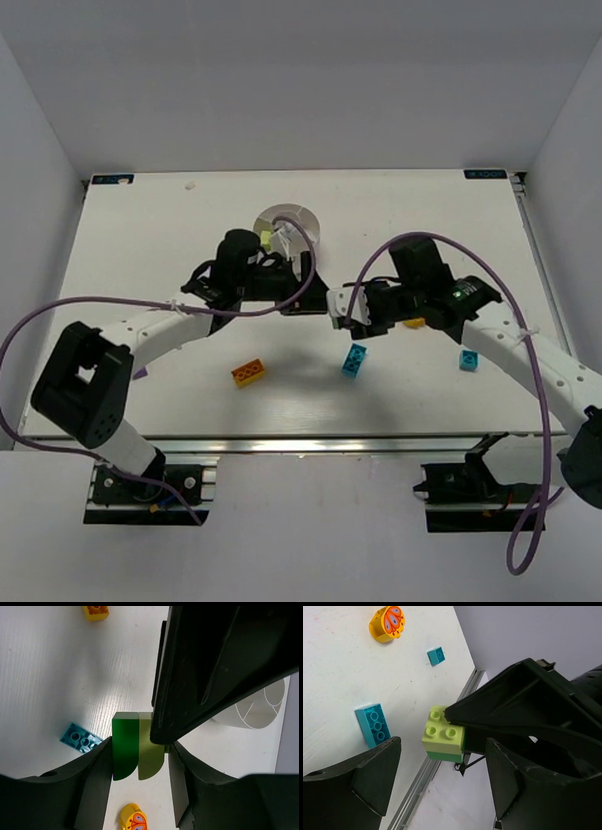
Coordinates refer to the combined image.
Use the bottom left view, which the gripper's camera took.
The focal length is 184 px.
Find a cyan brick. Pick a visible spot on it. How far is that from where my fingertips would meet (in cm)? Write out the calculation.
Where the fingertips would meet: at (141, 740), depth ≈ 14.9 cm
Cyan brick: at (80, 738), depth ≈ 26.8 cm
Forward = object depth − fingertip depth = 26.8 − 14.9 = 11.9 cm
Right of the fingertips ≈ -9.5 cm
Down from the fingertips ≈ 1.0 cm
Straight-line distance = √(forward² + right² + down²) = √(11.9² + (-9.5)² + 1.0²) = 15.3 cm
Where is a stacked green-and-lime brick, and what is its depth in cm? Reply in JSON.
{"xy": [136, 746], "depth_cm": 13.1}
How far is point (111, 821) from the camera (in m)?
0.32
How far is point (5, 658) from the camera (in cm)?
23.9
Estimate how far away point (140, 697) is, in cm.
32.8
